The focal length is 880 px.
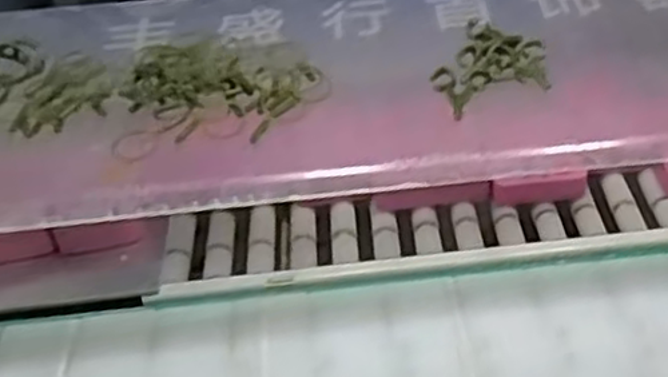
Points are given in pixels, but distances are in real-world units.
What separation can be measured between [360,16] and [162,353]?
0.667 ft

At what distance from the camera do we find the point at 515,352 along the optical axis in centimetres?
41.1

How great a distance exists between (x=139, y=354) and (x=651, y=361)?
0.245m

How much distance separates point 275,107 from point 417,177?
82 mm

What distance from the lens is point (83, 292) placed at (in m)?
0.490

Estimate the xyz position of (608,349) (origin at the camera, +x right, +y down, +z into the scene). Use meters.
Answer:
(0.130, 0.076, 0.406)

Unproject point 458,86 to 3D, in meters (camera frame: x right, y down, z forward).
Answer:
(0.061, -0.050, 0.420)

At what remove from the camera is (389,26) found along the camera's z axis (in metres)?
0.471

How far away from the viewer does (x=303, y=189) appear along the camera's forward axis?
39.0cm

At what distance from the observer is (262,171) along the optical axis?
0.400 metres

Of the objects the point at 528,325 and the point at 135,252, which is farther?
the point at 135,252

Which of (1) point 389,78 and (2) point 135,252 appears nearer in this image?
(1) point 389,78

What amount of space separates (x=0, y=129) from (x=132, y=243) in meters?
0.107

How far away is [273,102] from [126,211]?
0.085 meters

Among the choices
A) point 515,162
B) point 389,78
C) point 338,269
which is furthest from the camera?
point 338,269

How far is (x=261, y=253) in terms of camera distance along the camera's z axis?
504mm

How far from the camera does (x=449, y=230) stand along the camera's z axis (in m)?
0.501

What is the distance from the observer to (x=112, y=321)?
46.5 cm

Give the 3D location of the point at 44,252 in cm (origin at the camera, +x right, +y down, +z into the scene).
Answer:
(-15.9, 3.5, 51.5)

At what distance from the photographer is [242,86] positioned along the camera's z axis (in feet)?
1.426

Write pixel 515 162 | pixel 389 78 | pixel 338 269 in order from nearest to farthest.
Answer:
1. pixel 515 162
2. pixel 389 78
3. pixel 338 269

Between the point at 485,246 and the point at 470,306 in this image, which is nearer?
the point at 470,306

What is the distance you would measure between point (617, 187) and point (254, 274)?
219 millimetres
